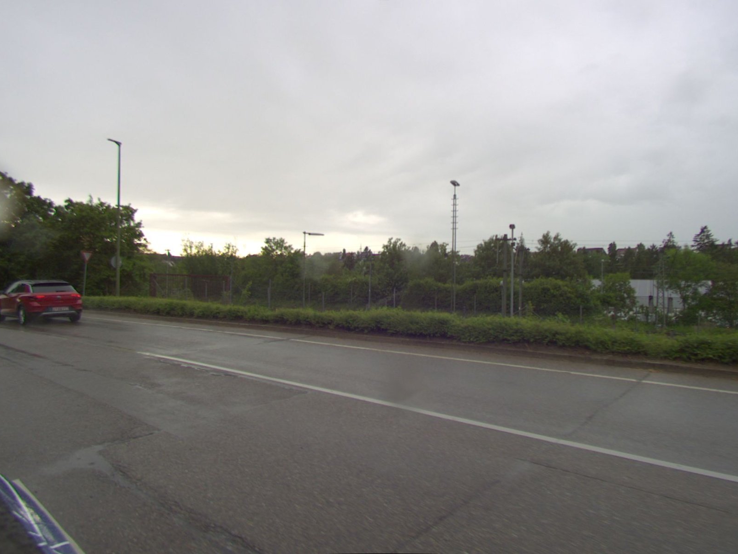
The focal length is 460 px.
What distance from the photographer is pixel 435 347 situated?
10.0 meters

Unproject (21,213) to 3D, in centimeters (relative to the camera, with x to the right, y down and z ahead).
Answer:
(-2461, -443, 3374)

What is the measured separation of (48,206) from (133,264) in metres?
11.2

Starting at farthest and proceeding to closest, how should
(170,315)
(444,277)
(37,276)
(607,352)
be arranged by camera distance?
(444,277) → (37,276) → (170,315) → (607,352)

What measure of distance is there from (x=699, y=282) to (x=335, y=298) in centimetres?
4578

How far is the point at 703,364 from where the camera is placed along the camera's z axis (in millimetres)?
7207

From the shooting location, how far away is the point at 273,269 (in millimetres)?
77947

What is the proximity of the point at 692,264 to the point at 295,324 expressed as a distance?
50.2 meters

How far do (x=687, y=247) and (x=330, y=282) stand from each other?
1804 inches

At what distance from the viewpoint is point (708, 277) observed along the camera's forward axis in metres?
46.3

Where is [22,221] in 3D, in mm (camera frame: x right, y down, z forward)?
(-25466, -3960, 34986)

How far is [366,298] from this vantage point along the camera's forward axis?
66.5 m

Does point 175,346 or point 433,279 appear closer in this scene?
point 175,346

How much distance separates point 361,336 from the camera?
38.0 feet

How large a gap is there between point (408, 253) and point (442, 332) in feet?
206

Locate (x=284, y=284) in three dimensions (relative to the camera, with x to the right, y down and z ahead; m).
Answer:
(-13.37, 1.12, 74.19)

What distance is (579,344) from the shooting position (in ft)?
28.3

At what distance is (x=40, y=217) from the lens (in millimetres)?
37839

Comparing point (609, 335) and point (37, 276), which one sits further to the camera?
point (37, 276)

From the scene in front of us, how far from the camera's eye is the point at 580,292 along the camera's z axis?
50302mm

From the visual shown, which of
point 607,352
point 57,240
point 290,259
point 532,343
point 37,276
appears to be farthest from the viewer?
point 290,259

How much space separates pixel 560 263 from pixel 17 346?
2245 inches
